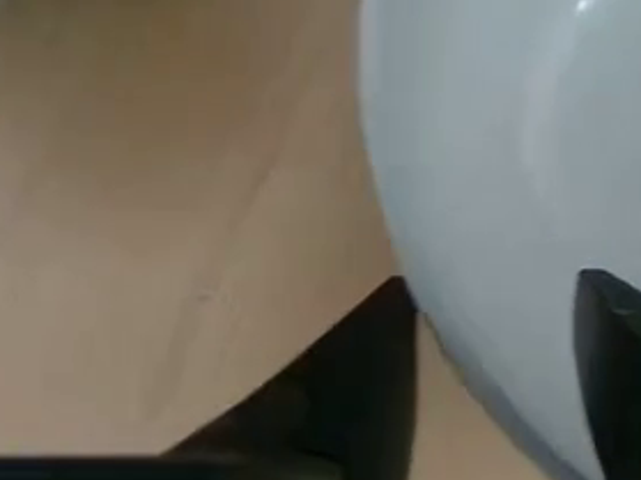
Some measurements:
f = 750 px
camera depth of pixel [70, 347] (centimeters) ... 16.8
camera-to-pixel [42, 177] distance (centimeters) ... 16.8
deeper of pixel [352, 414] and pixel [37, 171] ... pixel [37, 171]
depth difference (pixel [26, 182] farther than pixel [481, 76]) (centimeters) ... 3.2
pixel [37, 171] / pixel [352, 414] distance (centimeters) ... 12.3
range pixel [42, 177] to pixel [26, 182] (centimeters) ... 0.3
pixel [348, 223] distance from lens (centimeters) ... 16.9
